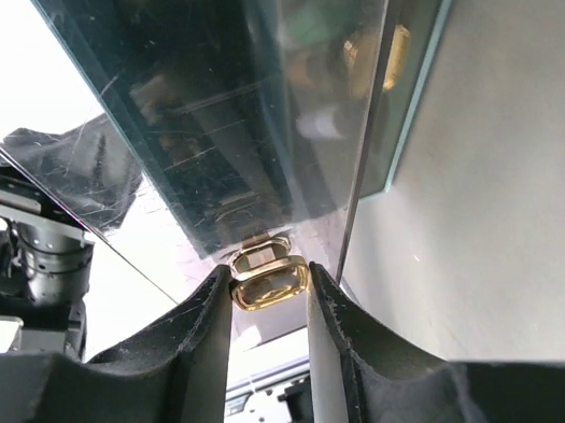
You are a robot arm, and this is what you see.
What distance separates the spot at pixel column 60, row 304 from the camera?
Approx. 36.5cm

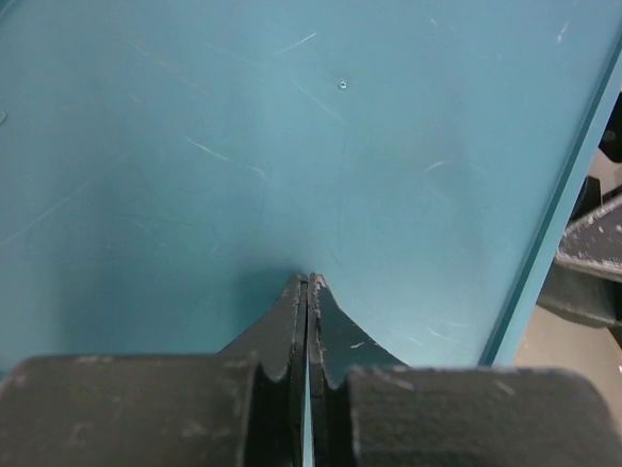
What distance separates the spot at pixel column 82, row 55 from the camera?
Approx. 14.5cm

